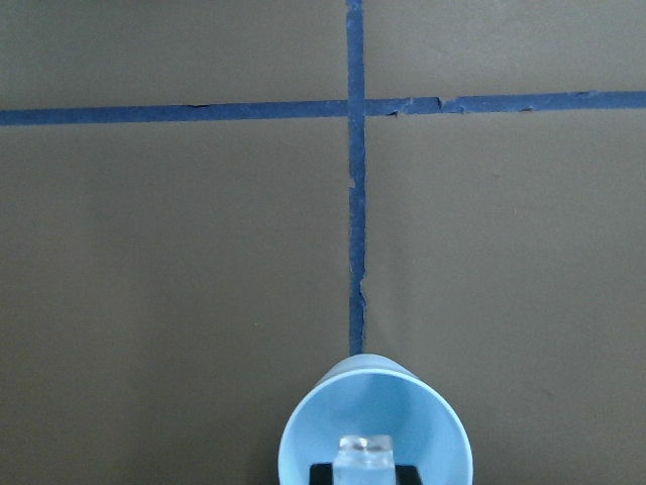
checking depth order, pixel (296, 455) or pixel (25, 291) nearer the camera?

pixel (296, 455)

